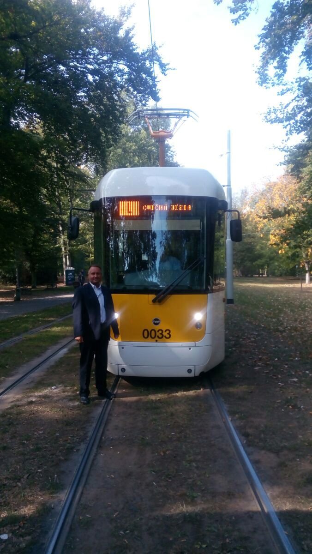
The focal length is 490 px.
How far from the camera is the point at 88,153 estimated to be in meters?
19.8

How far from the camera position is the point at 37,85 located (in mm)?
16875

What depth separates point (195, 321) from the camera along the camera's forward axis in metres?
7.22

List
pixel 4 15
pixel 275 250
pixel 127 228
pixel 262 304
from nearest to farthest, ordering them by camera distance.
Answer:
pixel 127 228 < pixel 4 15 < pixel 262 304 < pixel 275 250

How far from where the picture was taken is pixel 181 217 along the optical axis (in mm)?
7418

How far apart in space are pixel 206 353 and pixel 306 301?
19.7m

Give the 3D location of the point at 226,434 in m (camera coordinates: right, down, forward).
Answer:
(0.79, 1.77, 5.53)

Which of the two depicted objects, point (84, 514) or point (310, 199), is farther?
point (310, 199)

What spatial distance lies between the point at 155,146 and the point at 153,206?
29.8 meters

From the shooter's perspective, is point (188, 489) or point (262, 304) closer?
point (188, 489)

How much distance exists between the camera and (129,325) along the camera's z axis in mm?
7238

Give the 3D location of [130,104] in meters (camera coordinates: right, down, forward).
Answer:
(-1.09, -7.52, 21.31)

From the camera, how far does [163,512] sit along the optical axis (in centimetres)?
380

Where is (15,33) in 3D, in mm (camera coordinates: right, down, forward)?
(-4187, -7254, 14594)

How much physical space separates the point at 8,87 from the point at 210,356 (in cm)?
1086

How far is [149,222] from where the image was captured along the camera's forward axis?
7445 mm

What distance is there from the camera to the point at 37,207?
61.0 feet

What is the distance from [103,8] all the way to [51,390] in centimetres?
1681

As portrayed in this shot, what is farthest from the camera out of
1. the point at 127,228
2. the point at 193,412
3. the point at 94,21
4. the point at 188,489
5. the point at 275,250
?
the point at 275,250

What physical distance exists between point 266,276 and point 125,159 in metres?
46.0

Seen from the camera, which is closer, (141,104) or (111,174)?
(111,174)

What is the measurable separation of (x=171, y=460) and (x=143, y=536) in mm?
1372

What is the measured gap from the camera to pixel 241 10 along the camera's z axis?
11.1 meters
